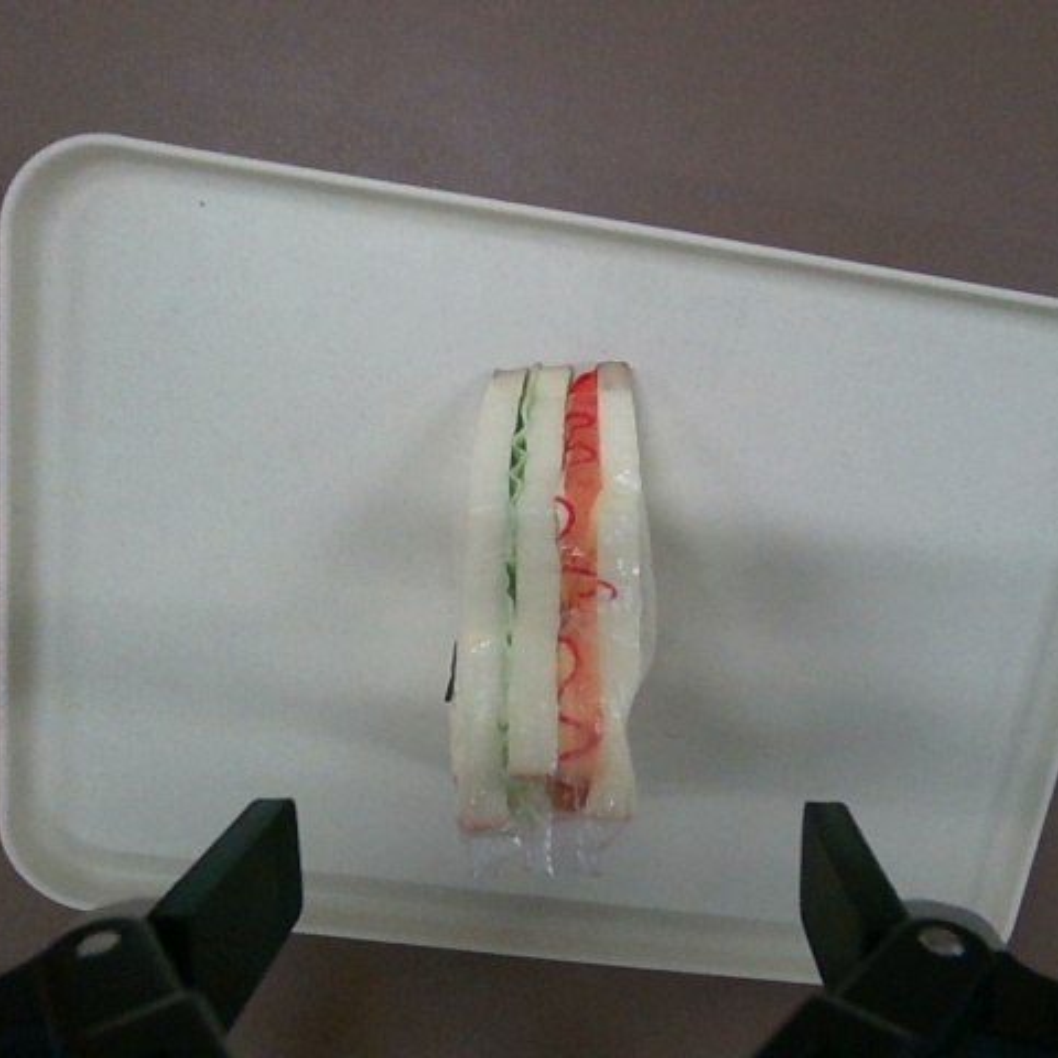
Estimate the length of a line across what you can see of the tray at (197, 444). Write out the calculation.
Actual size ≈ 27.1 cm
Edges: (473, 949), (597, 219)
Size in pixels = √((597 − 473)² + (949 − 219)²) = 740 px
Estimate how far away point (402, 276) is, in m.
0.277
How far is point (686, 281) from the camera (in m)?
0.281
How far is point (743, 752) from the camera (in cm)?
31.9
